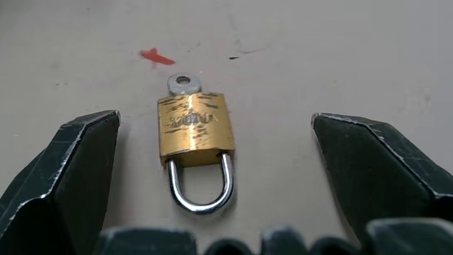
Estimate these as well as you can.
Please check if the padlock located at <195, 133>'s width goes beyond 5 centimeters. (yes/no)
No.

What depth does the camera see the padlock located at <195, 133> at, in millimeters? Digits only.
103

